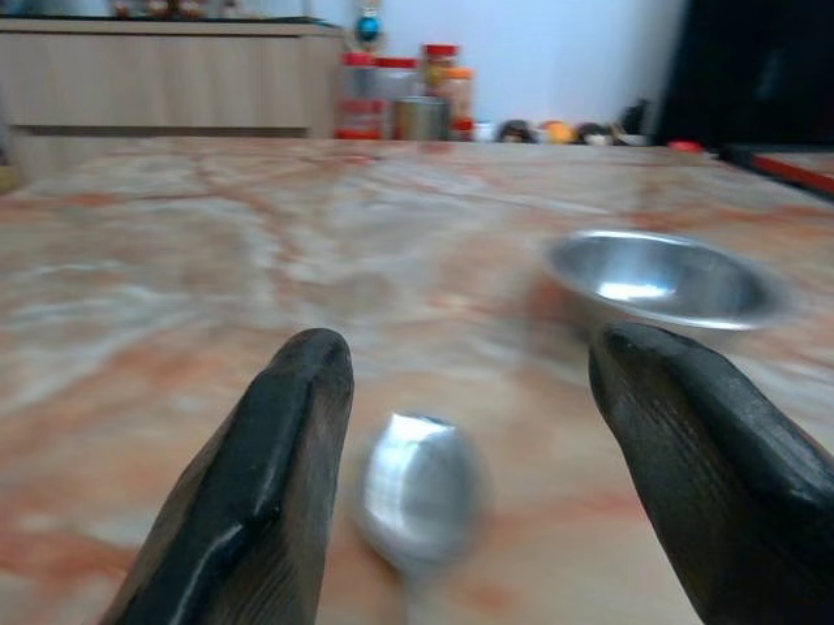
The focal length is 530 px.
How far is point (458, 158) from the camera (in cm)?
69.1
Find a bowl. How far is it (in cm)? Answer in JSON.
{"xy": [691, 287], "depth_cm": 29.8}
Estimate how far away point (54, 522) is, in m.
0.17
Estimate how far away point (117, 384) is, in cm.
24.2
